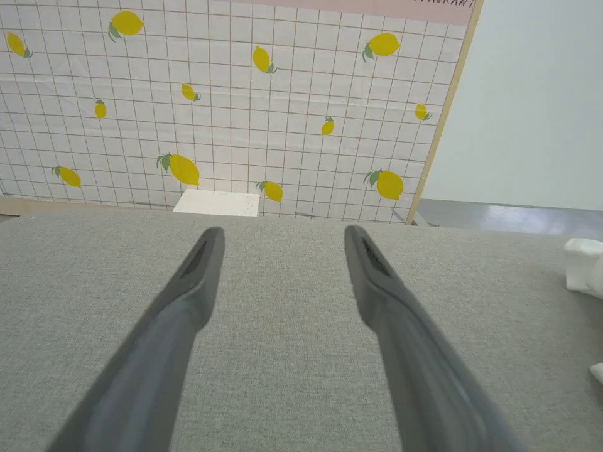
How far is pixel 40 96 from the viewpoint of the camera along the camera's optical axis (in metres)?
0.72

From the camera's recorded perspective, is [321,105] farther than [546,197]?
No

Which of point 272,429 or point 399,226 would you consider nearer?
point 272,429

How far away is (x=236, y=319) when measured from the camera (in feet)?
0.80

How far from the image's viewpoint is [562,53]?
0.95m

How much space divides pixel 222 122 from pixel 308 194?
0.32 meters

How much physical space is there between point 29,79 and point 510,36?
1334mm

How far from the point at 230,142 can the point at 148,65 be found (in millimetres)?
273

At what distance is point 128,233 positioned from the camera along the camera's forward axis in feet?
1.10

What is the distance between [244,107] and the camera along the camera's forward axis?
30.93 inches

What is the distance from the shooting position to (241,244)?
1.105ft

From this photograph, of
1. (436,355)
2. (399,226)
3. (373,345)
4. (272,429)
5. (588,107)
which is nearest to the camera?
(436,355)

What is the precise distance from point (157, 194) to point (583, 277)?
933 millimetres

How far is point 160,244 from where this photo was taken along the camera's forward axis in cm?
32.2

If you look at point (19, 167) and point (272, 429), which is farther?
point (19, 167)

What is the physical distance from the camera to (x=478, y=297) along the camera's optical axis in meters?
0.30

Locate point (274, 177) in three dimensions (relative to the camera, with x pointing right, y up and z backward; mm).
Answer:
(-83, 144, -899)

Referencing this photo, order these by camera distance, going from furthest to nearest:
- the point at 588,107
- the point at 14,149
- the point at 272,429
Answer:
the point at 588,107
the point at 14,149
the point at 272,429

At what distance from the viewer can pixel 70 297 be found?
0.802 feet

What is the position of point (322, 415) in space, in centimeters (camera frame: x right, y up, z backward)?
(1.2, -11.5, -19.2)

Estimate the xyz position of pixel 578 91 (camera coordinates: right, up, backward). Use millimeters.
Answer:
(880, 430, -1016)

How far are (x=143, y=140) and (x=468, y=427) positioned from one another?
925 mm

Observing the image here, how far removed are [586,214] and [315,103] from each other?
4.238 feet
